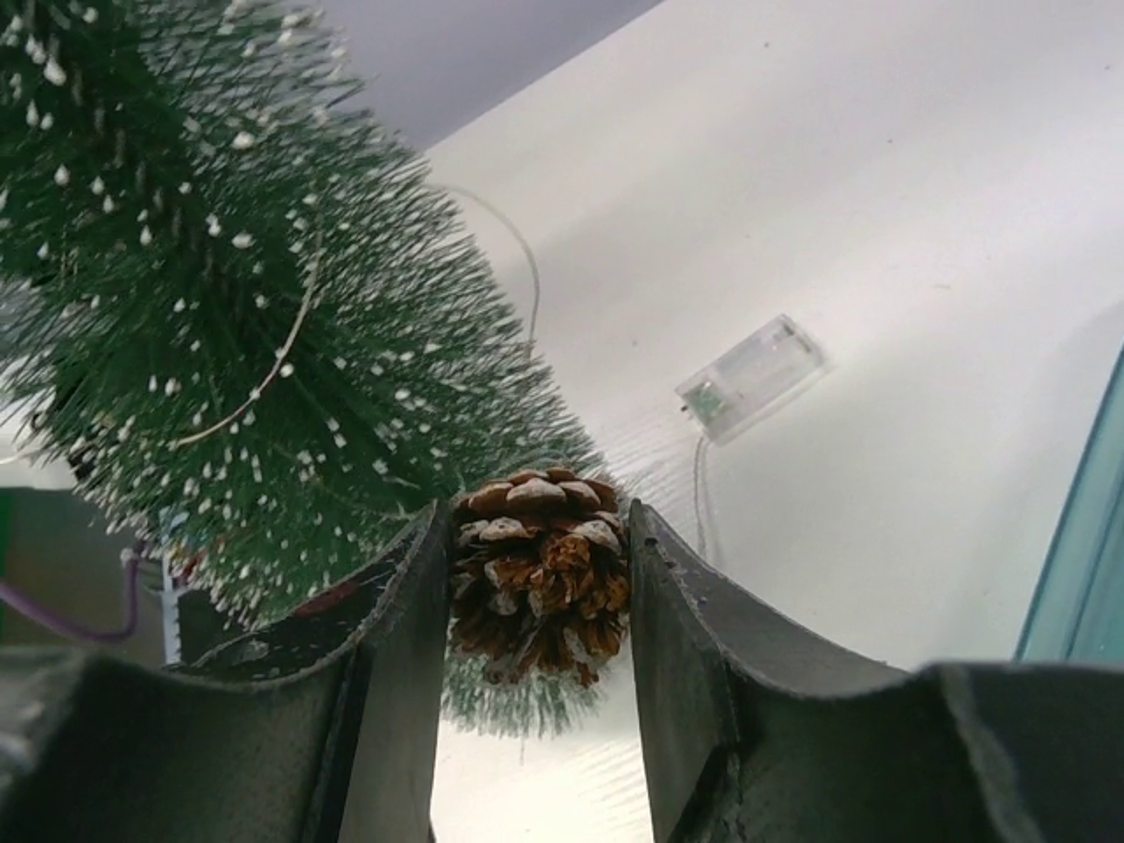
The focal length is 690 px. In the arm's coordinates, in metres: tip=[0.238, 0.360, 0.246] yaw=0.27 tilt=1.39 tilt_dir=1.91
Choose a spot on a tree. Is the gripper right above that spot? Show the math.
Tree: pixel (278, 355)
Spot straight below the gripper: (544, 520)
Gap right in the picture ~ -0.046 m
Gap up in the picture ~ 0.028 m
Picture right, in the arm's axes = (cos(yaw), sin(yaw)) = (cos(0.27), sin(0.27)) = (0.964, 0.267)
Picture up, in the arm's axes = (-sin(yaw), cos(yaw)) = (-0.267, 0.964)
Move = gap right * picture right + gap up * picture up = -0.046 * (0.964, 0.267) + 0.028 * (-0.267, 0.964) = (-0.052, 0.015) m
Goal = tip + move = (0.238, 0.360) + (-0.052, 0.015) = (0.186, 0.375) m
Length of the move = sqrt((-0.052)**2 + 0.015**2) = 0.054 m
Lined up (within 0.02 m)? 0.054 >= 0.02, so no
